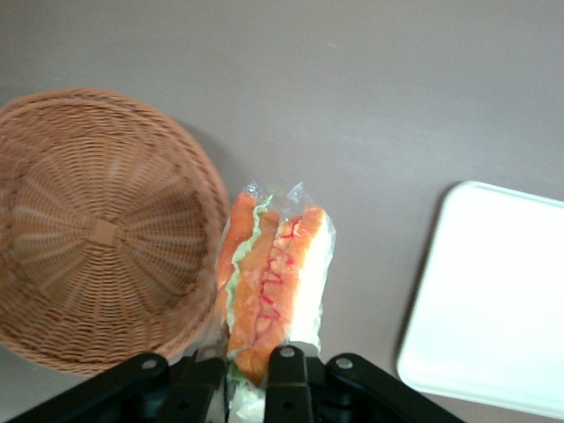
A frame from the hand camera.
Operator: Please report the distance between the lens and the point at (112, 283). (in mm)
Robot: 386mm.
Operator: Estimate the real-world distance between the point at (60, 324) and the point at (506, 129). (in mm)
Robot: That's roughly 555mm.
Operator: Which has more distance from the camera: the point at (60, 324) or the point at (231, 409)?
Robot: The point at (60, 324), by depth.
